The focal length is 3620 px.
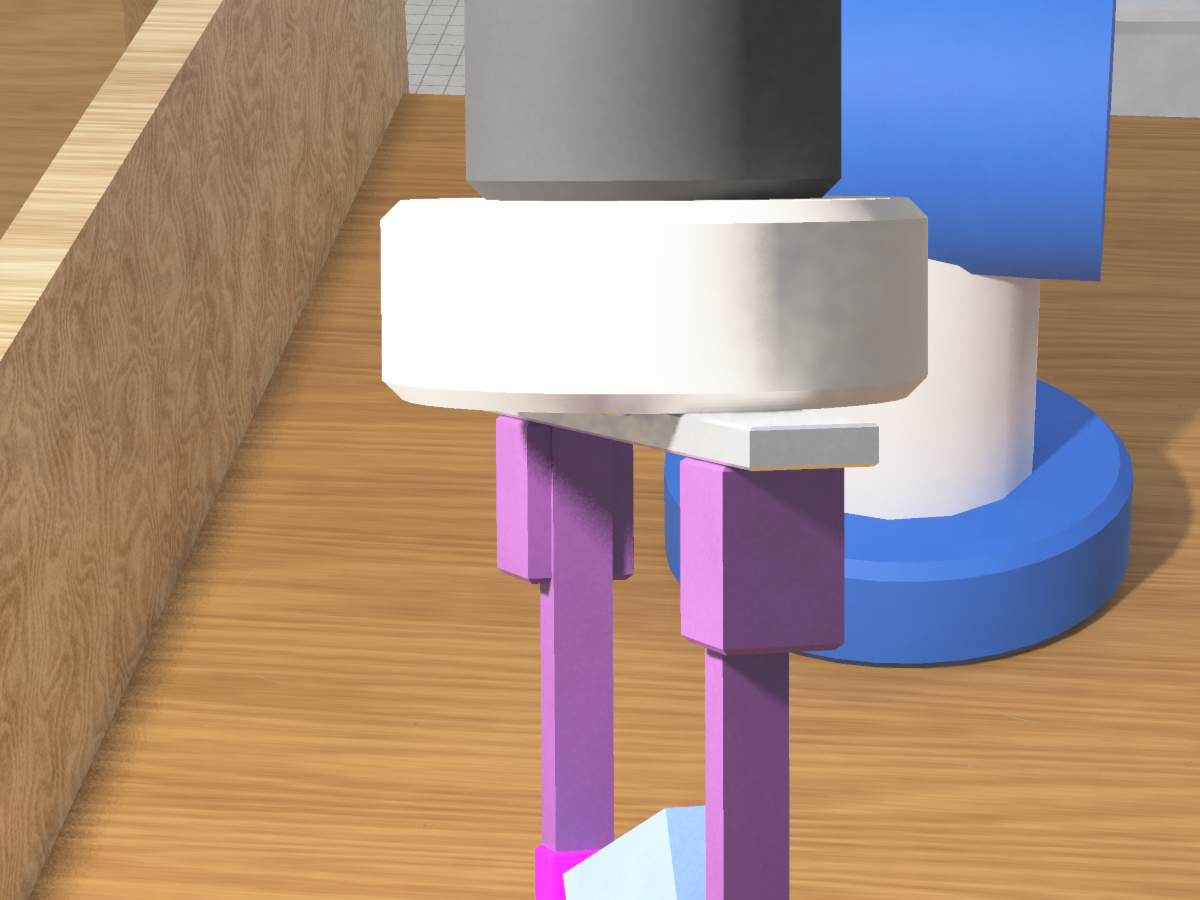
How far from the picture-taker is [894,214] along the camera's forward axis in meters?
0.530

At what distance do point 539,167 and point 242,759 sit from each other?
1.648 ft

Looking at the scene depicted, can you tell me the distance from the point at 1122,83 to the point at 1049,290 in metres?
1.883

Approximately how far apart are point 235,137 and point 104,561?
190mm

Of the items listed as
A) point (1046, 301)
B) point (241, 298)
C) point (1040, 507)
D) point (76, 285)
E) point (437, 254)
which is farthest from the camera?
point (1046, 301)

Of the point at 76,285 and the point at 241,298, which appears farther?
the point at 241,298

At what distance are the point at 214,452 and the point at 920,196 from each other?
0.874 feet

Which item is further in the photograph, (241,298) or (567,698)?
(241,298)

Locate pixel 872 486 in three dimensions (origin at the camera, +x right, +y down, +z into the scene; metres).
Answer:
(0.079, 0.011, 1.043)

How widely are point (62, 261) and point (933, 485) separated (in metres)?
0.261

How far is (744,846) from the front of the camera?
517 mm

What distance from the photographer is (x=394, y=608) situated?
1076 millimetres

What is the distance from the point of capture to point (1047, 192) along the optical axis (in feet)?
3.212

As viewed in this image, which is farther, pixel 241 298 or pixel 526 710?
pixel 241 298

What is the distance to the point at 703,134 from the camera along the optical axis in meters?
0.522

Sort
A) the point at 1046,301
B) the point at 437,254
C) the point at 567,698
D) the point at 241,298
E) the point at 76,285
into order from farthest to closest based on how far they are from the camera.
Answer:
the point at 1046,301 > the point at 241,298 > the point at 76,285 > the point at 567,698 > the point at 437,254

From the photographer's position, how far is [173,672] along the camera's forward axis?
104.7 cm

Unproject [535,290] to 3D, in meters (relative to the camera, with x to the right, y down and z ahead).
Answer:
(-0.009, -0.023, 0.514)

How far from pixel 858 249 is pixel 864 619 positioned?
515 mm

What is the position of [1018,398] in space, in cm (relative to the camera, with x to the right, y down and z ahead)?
(12.1, -1.5, 104.7)

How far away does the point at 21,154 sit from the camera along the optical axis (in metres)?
2.198

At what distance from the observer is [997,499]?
1054mm

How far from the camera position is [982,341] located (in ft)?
3.366
